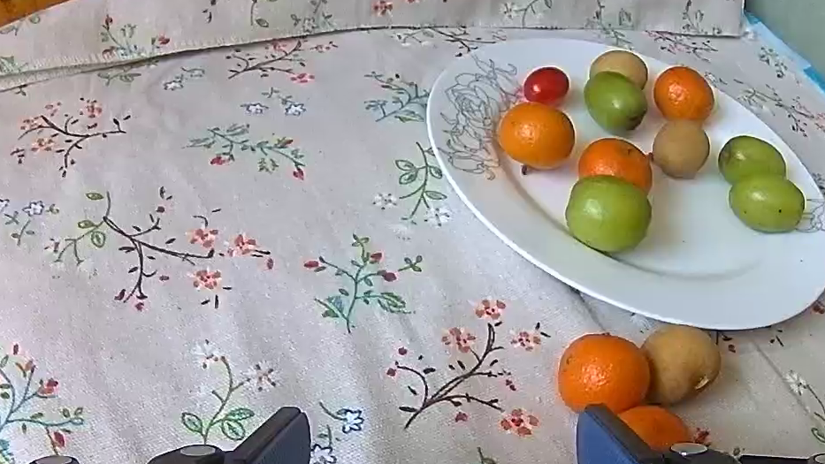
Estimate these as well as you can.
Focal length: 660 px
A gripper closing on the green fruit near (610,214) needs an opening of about 3.2 centimeters.
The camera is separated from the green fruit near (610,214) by 24.0 centimeters.
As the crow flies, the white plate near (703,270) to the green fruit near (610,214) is 5.3 centimeters.
